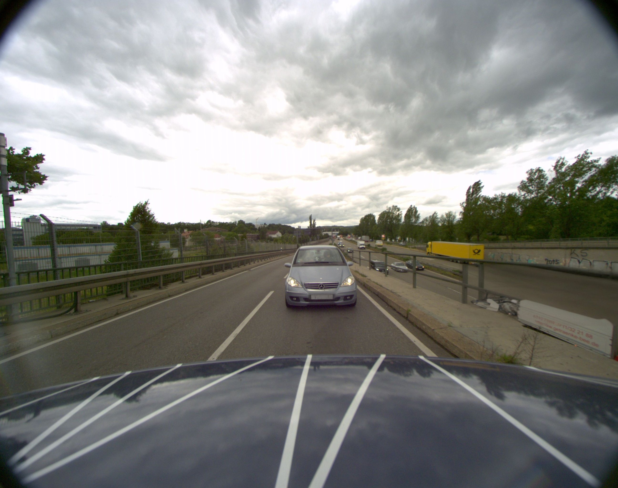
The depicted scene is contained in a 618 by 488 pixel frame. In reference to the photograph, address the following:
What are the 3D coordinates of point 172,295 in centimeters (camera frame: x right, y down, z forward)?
(-462, 165, 730)

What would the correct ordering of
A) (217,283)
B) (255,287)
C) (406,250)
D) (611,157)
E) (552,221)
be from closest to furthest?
(255,287), (217,283), (611,157), (552,221), (406,250)

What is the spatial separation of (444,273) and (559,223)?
34491mm

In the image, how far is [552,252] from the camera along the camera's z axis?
31.3 meters

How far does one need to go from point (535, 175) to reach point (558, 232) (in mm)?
12725

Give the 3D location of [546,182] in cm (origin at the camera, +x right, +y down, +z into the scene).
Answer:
(4985, -1354, 4570)

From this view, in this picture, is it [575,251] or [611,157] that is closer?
[575,251]

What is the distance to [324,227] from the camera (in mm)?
69161

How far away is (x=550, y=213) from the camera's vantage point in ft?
135

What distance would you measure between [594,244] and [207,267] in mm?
50972

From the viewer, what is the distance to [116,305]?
612 cm

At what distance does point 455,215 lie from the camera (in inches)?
3101

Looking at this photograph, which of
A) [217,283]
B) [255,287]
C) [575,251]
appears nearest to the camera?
[255,287]

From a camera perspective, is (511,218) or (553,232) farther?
(511,218)

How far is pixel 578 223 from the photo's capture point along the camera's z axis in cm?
4250

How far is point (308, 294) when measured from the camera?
4927mm

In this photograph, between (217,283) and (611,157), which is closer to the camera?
(217,283)

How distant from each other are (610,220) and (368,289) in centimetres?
4706

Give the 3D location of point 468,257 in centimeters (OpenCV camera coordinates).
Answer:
(2958, 207, 4049)

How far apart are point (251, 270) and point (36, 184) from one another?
11.0 m

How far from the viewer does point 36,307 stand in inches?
161

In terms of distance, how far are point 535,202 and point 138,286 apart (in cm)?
6426

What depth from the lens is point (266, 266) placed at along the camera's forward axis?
58.9 ft
